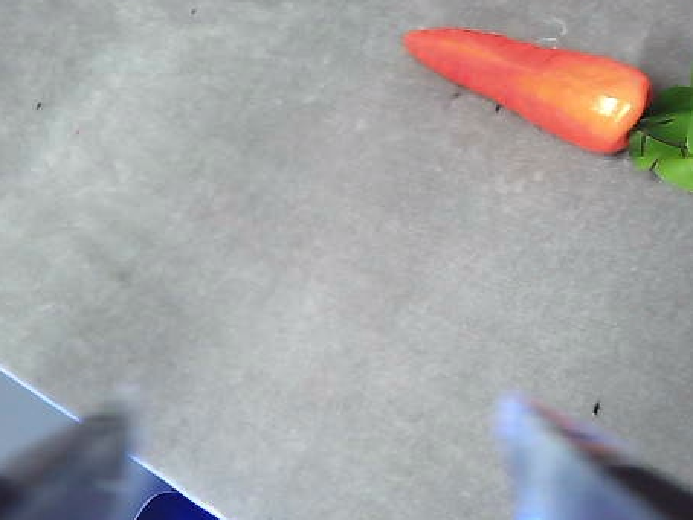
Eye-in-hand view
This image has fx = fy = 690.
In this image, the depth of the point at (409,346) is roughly 33.9 centimeters.
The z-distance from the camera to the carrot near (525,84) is 34.7 centimeters.
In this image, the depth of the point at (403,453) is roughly 32.1 centimeters.
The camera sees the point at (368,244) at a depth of 36.4 centimeters.
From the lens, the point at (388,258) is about 35.9 centimeters away.
